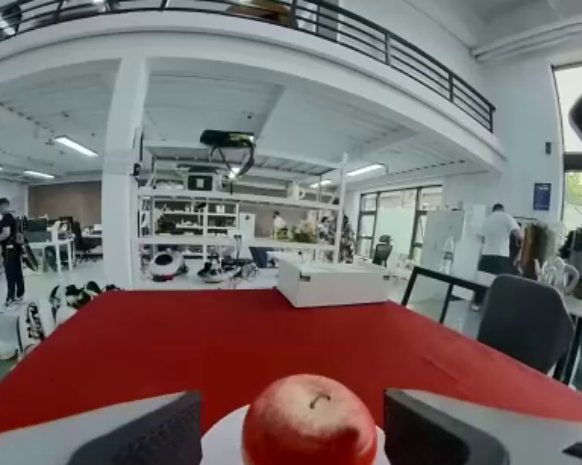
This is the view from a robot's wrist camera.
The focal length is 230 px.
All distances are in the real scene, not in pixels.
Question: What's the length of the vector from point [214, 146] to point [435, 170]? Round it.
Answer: 468 centimeters

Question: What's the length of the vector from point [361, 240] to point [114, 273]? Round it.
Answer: 537 centimeters

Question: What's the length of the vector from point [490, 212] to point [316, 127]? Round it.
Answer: 337 centimeters

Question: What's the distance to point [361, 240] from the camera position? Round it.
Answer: 587 centimeters

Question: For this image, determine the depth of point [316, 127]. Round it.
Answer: 382 centimeters

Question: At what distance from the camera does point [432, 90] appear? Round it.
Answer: 289 centimeters

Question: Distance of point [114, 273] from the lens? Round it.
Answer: 170 centimeters

